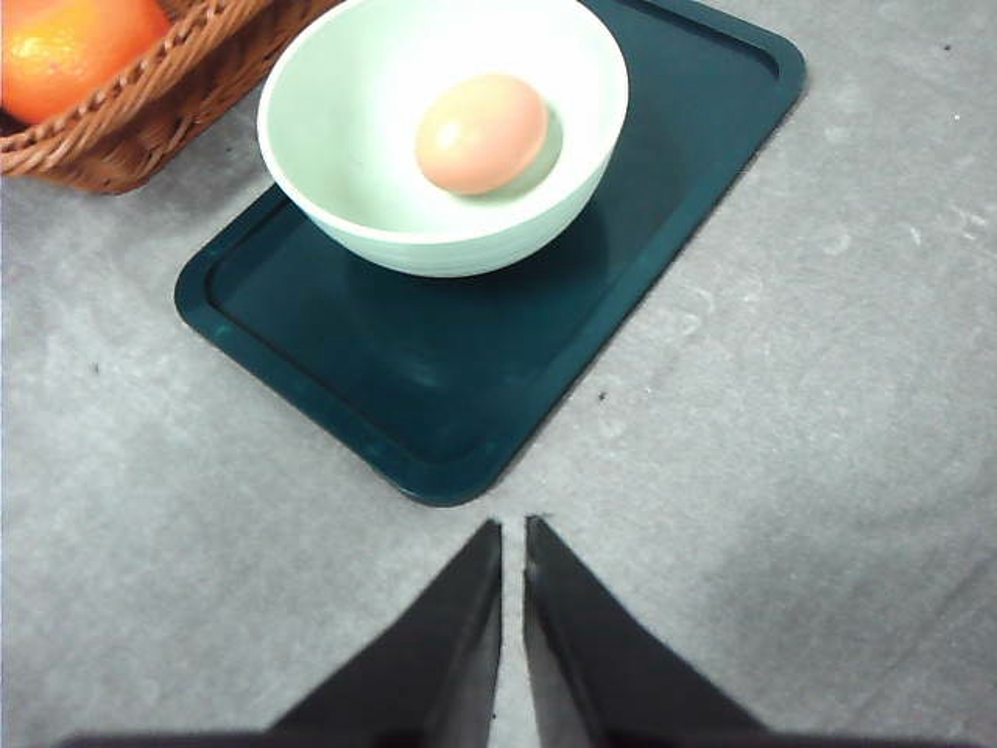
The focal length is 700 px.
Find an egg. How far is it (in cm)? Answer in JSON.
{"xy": [479, 136], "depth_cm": 27.2}
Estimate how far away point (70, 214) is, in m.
0.326
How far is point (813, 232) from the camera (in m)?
0.293
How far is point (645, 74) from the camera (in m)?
0.334
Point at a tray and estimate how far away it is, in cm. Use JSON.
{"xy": [433, 374], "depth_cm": 27.4}
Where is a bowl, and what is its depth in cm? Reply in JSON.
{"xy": [351, 89], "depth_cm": 28.9}
